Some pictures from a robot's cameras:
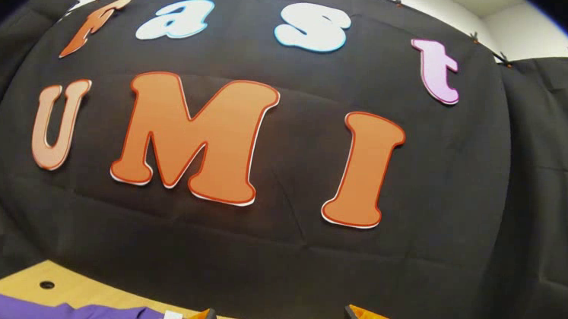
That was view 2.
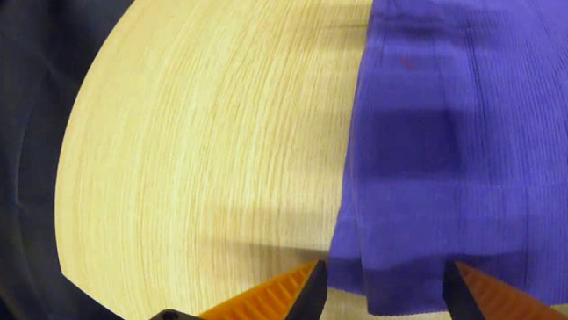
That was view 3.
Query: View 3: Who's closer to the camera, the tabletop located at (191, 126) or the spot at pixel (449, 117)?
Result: Between the tabletop located at (191, 126) and the spot at pixel (449, 117), the lens is nearest to the spot at pixel (449, 117).
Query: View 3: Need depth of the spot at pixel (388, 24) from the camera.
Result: The camera is separated from the spot at pixel (388, 24) by 174 millimeters.
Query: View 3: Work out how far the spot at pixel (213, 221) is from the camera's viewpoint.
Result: The z-distance from the camera to the spot at pixel (213, 221) is 184 millimeters.
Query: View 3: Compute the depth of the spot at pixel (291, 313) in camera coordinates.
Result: The distance between the lens and the spot at pixel (291, 313) is 97 millimeters.
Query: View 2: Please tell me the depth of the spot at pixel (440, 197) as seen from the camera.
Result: The estimated depth of the spot at pixel (440, 197) from the camera is 593 millimeters.
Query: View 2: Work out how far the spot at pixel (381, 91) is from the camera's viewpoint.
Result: The estimated depth of the spot at pixel (381, 91) from the camera is 577 millimeters.
